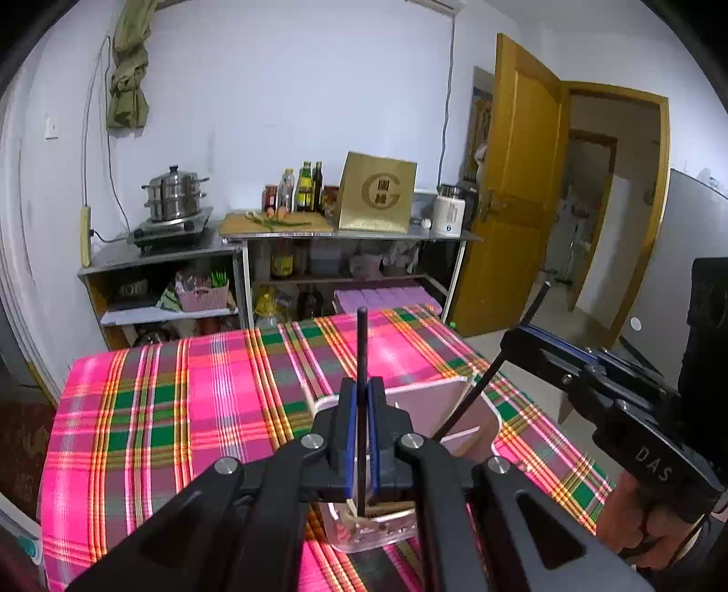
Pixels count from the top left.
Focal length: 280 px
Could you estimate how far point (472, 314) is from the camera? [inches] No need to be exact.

Its depth is about 65 in.

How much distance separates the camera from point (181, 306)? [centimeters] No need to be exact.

Approximately 97 cm.

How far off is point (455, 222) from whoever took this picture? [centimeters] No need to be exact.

119 cm or so.

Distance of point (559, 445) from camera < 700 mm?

Yep.

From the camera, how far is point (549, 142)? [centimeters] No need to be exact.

120 cm or so.

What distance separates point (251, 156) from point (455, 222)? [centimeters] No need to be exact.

Best guess: 103 cm.

